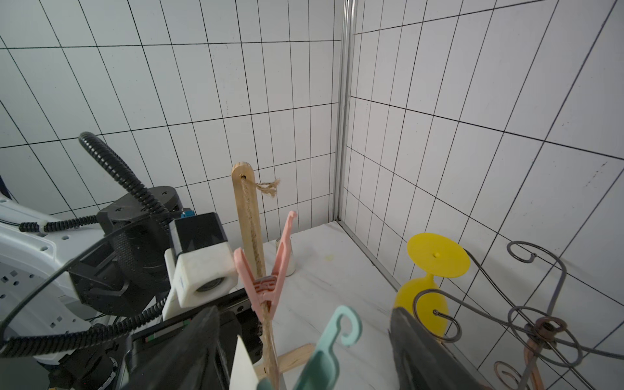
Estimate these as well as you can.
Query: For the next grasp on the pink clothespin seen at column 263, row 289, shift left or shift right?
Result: Left
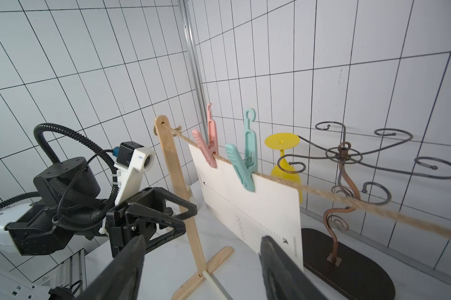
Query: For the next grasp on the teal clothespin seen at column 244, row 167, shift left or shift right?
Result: Right
